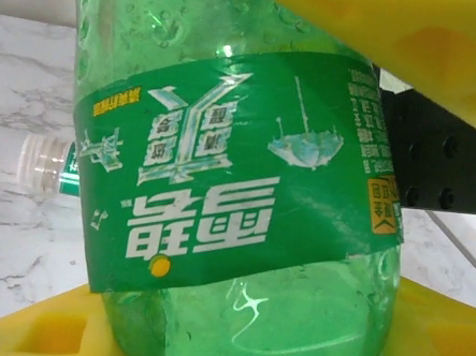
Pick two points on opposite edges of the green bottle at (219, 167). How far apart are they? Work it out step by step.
Real size ~ 5.7 cm
Edge pixels: (80, 184), (388, 148)
Size in the image = sqrt((388 - 80)**2 + (184 - 148)**2) = 310 px
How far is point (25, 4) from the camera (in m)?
0.458
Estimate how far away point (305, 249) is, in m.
0.065
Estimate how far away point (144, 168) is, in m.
0.067
